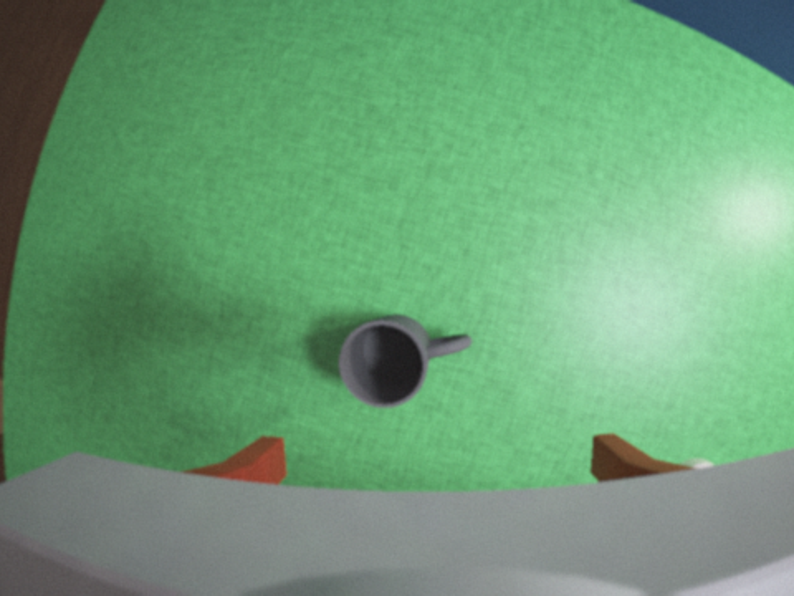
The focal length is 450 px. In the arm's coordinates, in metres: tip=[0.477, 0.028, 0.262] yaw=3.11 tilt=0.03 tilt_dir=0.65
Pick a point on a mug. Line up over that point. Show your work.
Mug: at (392, 360)
Spot straight below the gripper: (445, 345)
Error right in the picture ~ -0.049 m
Error up in the picture ~ -0.014 m
Picture right, in the arm's axes = (cos(yaw), sin(yaw)) = (cos(3.11), sin(3.11)) = (-1.000, 0.032)
Picture up, in the arm's axes = (-sin(yaw), cos(yaw)) = (-0.032, -1.000)
Move = error right * picture right + error up * picture up = -0.049 * (-1.000, 0.032) + (-0.014) * (-0.032, -1.000) = (0.049, 0.012) m
Target = tip + move = (0.477, 0.028) + (0.049, 0.012) = (0.526, 0.040) m
Distance to move = sqrt(0.049**2 + 0.012**2) = 0.050 m
Lined up already (within 0.02 m)? 0.050 >= 0.02, so no
